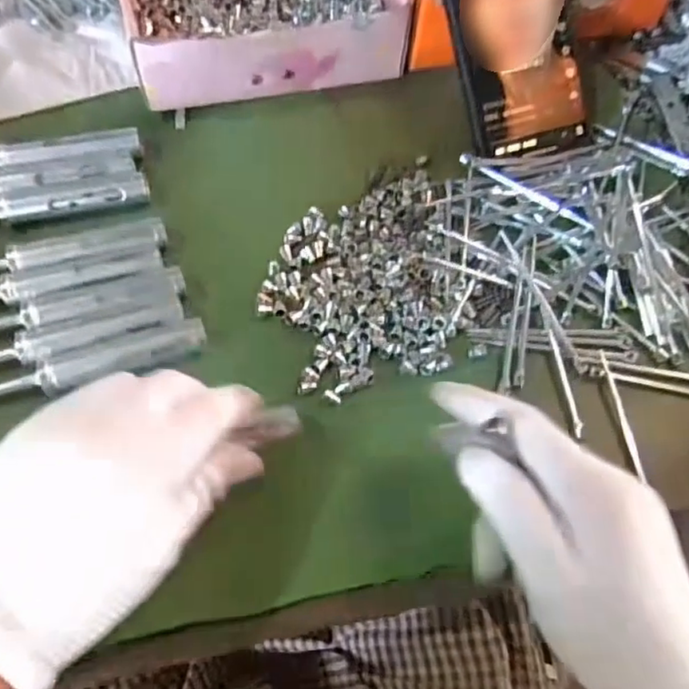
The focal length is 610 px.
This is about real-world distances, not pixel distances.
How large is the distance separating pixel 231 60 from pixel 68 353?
204 mm

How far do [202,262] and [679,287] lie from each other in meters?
0.280

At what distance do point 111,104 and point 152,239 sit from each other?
0.117 metres

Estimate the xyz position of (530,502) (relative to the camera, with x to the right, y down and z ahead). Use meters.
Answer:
(0.072, 0.061, 0.234)

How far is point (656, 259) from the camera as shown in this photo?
1.149 feet

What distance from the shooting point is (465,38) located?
14.63 inches

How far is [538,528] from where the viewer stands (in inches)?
9.06

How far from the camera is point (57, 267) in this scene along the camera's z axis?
34.0 centimetres

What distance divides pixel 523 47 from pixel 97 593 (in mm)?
370

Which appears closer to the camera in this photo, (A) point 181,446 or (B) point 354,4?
(A) point 181,446

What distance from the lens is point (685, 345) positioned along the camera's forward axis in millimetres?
341

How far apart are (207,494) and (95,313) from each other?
0.139 m

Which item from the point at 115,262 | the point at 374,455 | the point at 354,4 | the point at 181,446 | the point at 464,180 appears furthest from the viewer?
the point at 354,4

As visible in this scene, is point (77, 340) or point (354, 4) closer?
point (77, 340)

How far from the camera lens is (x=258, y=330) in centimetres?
34.8

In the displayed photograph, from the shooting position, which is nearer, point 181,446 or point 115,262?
point 181,446

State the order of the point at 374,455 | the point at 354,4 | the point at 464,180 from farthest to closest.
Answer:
1. the point at 354,4
2. the point at 464,180
3. the point at 374,455

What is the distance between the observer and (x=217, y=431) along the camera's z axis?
25.3 centimetres

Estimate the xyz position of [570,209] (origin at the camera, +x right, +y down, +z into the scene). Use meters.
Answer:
(0.133, -0.079, 0.360)

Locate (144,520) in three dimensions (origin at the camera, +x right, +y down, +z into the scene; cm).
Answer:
(-7.7, 6.7, 22.9)

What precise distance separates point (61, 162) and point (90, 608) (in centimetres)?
27.3

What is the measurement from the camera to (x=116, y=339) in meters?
0.330

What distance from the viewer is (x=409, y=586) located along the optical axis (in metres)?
0.296
